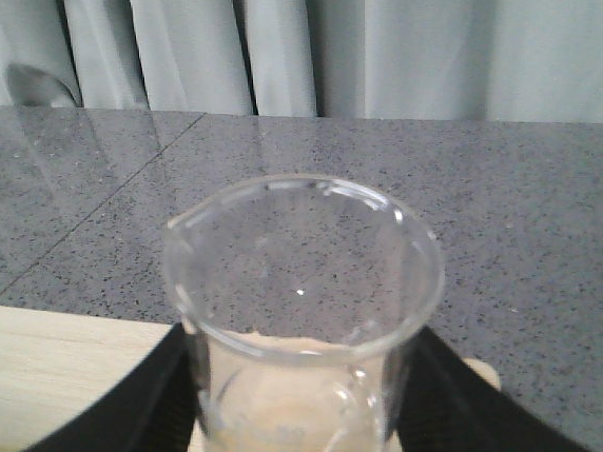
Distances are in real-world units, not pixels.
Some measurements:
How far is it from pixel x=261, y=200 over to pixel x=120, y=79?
About 20.2 inches
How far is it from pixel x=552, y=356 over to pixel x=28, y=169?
About 16.8 inches
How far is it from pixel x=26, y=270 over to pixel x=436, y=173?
About 11.4 inches
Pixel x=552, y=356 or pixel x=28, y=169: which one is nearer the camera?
Pixel x=552, y=356
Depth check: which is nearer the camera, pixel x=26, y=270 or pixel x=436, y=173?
Pixel x=26, y=270
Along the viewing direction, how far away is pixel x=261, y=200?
About 4.0 inches
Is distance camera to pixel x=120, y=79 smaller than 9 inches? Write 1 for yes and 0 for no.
0
